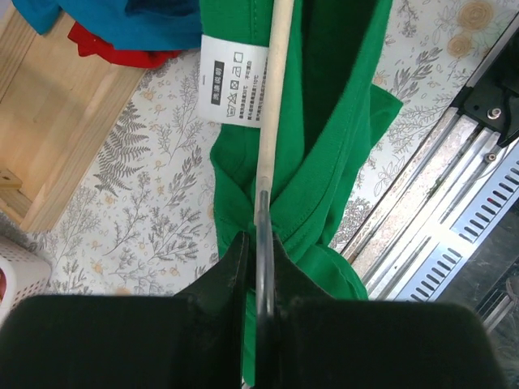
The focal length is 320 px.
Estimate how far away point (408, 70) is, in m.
0.41
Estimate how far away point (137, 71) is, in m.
0.49
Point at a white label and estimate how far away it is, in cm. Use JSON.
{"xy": [233, 68], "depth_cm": 11.5}
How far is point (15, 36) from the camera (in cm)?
52.6
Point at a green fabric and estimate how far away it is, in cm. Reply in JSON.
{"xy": [336, 115], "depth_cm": 13.2}
